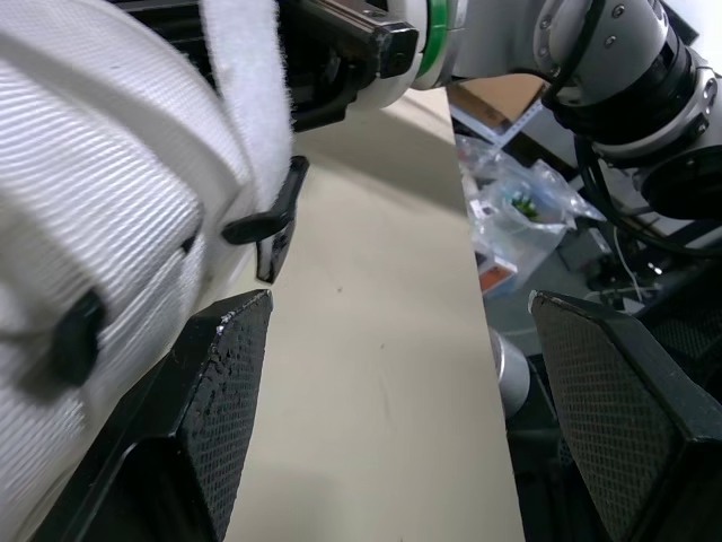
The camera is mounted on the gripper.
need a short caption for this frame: Open gripper beside white ribbed fabric on a table
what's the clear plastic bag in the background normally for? Holding or packaging items
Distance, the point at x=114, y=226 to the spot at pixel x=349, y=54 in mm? 84 mm
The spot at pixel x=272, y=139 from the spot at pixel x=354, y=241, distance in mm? 83 mm
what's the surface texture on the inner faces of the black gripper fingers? They have a fine grid-like, bumpy texture.
